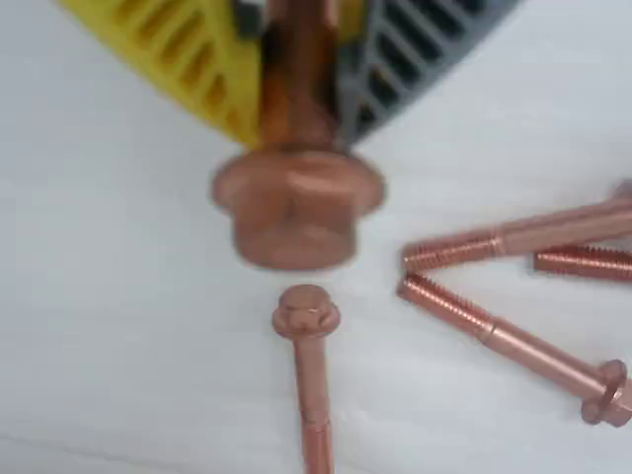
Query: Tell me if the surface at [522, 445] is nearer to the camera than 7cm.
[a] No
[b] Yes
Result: [a] No
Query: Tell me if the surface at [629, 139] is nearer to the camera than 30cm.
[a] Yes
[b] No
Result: [a] Yes
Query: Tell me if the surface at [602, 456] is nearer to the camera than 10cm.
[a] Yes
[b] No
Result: [b] No
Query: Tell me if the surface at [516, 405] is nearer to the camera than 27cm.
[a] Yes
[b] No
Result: [a] Yes
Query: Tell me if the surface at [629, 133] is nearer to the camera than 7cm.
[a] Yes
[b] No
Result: [b] No
